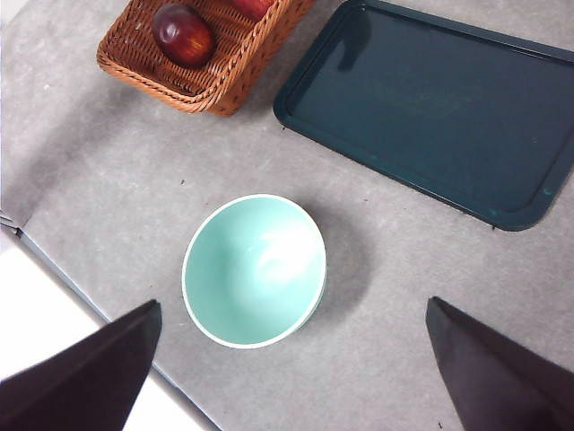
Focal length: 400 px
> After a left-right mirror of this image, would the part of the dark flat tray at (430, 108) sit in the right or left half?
Left
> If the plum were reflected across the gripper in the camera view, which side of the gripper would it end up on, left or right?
Right
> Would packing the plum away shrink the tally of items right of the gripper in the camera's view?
No
